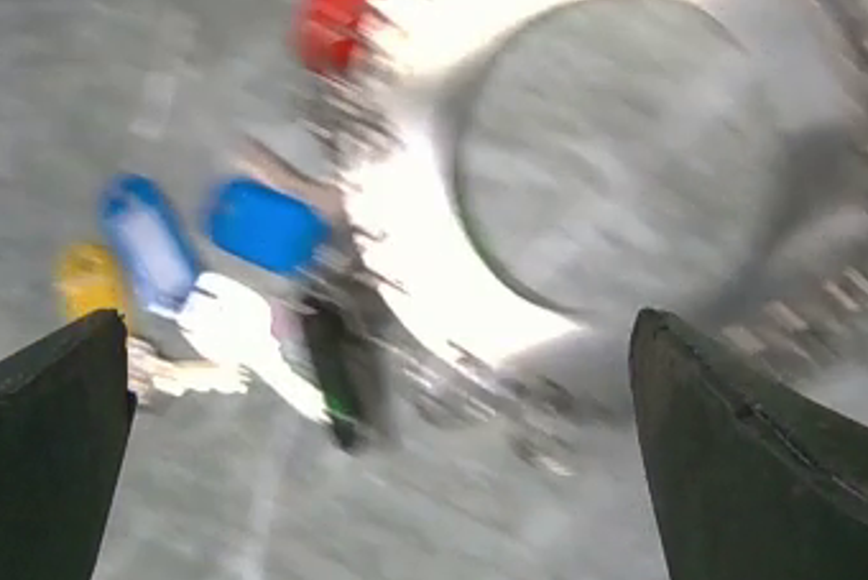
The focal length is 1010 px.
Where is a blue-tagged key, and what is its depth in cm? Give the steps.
Pixel: (141, 226)
Opposite edges: (118, 180), (181, 306)
Size in pixels = sqrt((181 - 118)**2 + (306 - 180)**2) = 141 px
Real size ~ 4.5 cm
Distance = focal length * real size / size in pixels = 1010 * 4.5 / 141 = 32.2 cm
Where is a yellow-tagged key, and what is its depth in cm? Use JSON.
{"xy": [90, 279], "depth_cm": 32.5}
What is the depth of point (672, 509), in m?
0.127
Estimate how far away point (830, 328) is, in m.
0.241
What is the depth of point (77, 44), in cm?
32.5
